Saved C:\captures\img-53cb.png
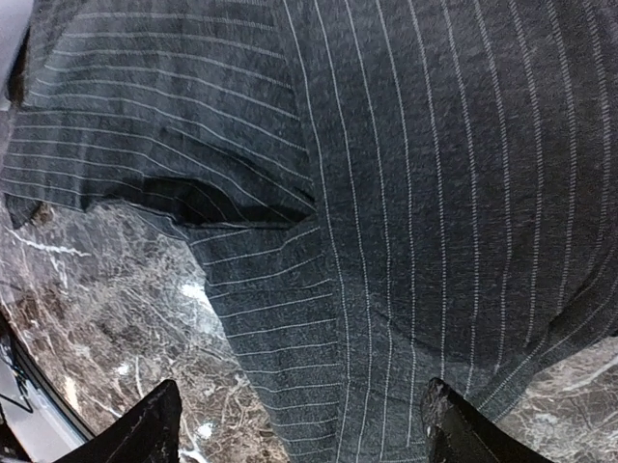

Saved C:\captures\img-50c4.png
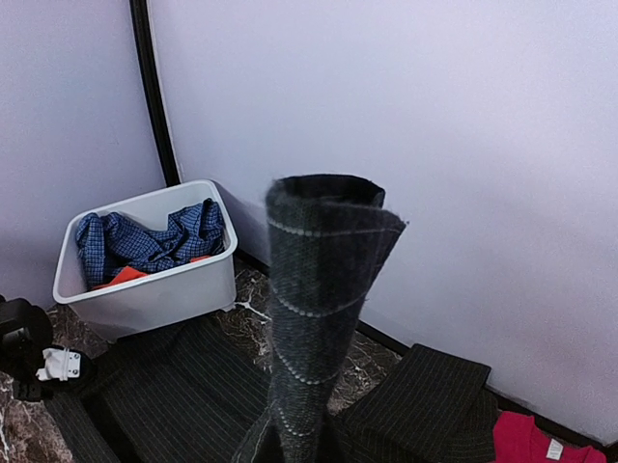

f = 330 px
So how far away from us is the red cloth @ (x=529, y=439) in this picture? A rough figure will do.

I'd estimate 360 millimeters.

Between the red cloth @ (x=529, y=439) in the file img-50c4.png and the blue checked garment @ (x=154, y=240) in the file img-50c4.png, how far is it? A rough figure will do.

802 millimeters

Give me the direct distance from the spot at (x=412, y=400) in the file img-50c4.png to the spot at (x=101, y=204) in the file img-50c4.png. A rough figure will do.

It comes to 802 millimeters.

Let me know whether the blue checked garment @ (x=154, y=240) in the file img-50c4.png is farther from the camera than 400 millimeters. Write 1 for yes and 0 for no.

1

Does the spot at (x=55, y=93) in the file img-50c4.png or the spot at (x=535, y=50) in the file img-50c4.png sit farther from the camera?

The spot at (x=55, y=93) in the file img-50c4.png sits farther back.

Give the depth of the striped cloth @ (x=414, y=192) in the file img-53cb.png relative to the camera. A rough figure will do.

I'd estimate 116 millimeters.

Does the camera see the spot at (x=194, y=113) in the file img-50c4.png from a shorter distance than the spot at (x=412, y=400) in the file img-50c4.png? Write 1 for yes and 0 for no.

0

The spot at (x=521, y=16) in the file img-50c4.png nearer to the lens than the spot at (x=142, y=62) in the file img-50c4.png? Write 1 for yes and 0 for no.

1

